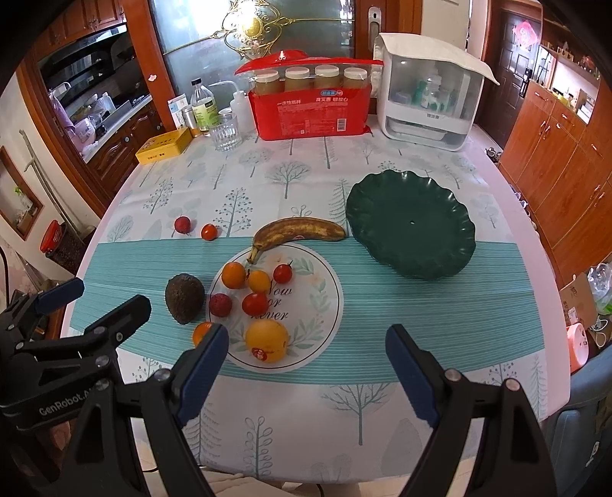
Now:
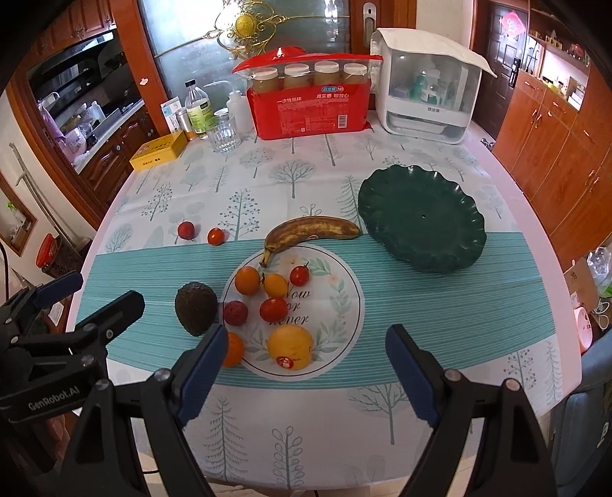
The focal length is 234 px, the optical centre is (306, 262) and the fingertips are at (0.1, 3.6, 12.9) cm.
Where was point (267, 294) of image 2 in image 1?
[251, 289]
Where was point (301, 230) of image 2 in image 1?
[287, 230]
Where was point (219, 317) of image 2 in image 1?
[206, 308]
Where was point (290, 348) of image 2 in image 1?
[264, 341]
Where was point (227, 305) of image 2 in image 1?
[212, 297]
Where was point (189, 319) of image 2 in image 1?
[177, 309]
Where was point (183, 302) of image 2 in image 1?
[172, 292]
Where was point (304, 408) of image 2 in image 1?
[276, 400]
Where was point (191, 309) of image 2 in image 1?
[180, 299]
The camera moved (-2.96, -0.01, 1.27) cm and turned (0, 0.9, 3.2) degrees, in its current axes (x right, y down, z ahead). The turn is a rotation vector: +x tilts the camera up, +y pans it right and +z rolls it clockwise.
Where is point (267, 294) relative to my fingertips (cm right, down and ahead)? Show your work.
Match in image 1: (251, 289)
Lens distortion: too large to triangulate
Estimated depth ≈ 31.3 cm
Right of the camera = (x − centre x) × depth / focal length = (267 − 306) × 31.3 / 234 = -5.2 cm
Down from the camera = (y − centre y) × depth / focal length = (294 − 262) × 31.3 / 234 = 4.3 cm
From the fingertips = (right, down, depth) − fingertips = (-5.2, 4.3, 31.3) − (0.1, 3.6, 12.9) = (-5.3, 0.7, 18.4) cm
Between the fingers? no
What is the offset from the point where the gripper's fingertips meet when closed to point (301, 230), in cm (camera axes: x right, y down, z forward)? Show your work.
Match in image 1: (287, 230)
Lens distortion: small
Without the rotation = (287, 230) rotated by (0, -0.9, -3.2) degrees = (282, 231)
Shift in x = 282 − 301 = -19 px
Pixels from centre = 282 − 306 = -24 px
Depth = (focal length × move right − pixels from centre × move ahead) / shift = (234 × (-2.96) − (-24) × 1.27) / (-19) = (-692.64 − (-30.48)) / (-19) = -662.16 / (-19) = 34.9 cm
Right of the camera ≈ -0.9 cm
Down from the camera ≈ -4.8 cm
From the fingertips = (right, down, depth) − fingertips = (-0.9, -4.8, 34.9) − (0.1, 3.6, 12.9) = (-1.0, -8.4, 22.0) cm
Between the fingers? no
